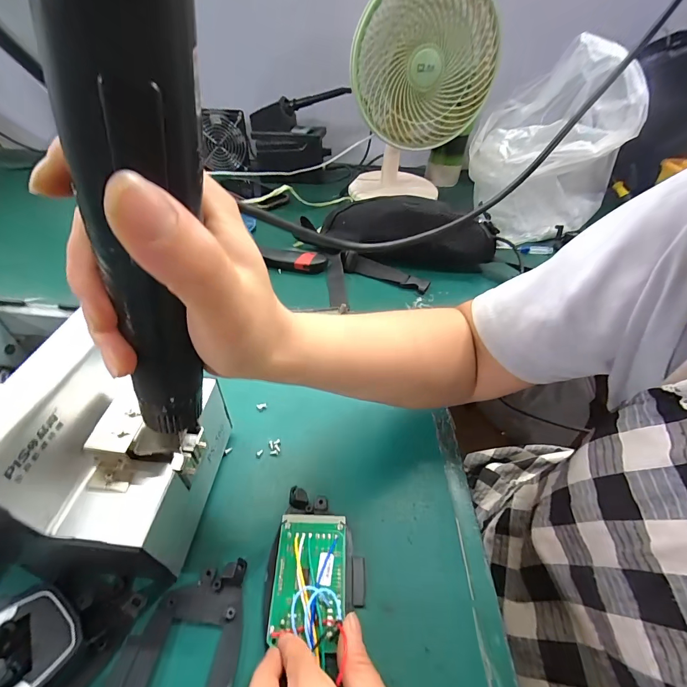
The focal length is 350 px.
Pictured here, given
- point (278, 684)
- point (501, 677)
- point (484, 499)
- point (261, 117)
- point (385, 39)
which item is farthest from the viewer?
point (261, 117)

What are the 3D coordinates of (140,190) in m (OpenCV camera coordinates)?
(-0.055, -0.041, 0.094)

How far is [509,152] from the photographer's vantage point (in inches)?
22.38

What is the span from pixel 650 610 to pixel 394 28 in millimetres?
720

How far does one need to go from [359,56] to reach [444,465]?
621mm

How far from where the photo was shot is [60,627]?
0.219 metres

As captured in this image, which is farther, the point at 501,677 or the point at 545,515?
the point at 545,515

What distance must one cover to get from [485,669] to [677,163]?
0.945 metres

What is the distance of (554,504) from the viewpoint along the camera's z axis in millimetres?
304

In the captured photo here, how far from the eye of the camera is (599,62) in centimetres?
53.2

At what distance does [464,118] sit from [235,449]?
0.629 m

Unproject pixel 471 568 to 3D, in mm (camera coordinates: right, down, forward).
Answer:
(97, 171, 265)

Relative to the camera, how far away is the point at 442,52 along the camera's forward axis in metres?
0.535

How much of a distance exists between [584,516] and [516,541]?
127mm

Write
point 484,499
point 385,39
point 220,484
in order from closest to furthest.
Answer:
point 220,484
point 484,499
point 385,39

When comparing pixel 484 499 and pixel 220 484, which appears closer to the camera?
pixel 220 484

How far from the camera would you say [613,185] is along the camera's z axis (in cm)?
77.1

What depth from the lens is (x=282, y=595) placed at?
0.794 feet

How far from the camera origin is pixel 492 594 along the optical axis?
25.3cm

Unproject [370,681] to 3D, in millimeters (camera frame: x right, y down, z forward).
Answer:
(15, 194, 201)

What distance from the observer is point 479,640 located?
0.233m

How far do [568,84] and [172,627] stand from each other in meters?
0.883

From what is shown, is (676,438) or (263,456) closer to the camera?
(676,438)
